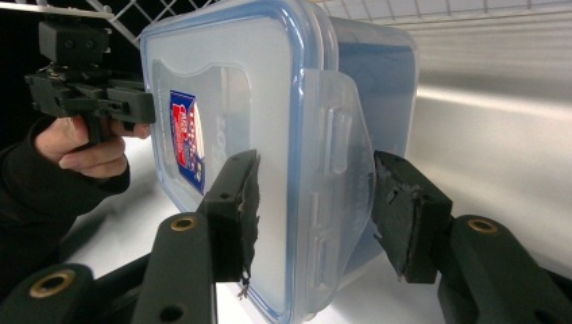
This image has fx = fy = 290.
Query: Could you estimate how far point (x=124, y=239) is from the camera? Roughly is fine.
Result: Roughly 0.33 metres.
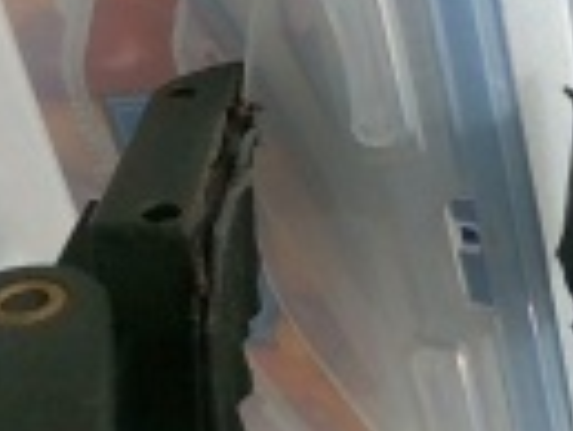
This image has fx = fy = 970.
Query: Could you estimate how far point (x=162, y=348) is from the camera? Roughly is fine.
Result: Roughly 0.08 metres.
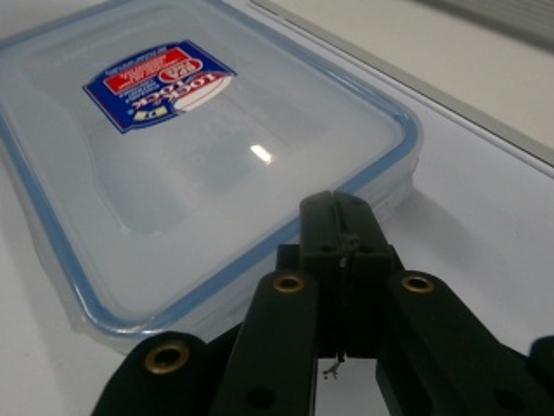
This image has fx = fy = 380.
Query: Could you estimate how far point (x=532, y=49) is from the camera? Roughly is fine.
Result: Roughly 0.24 metres.
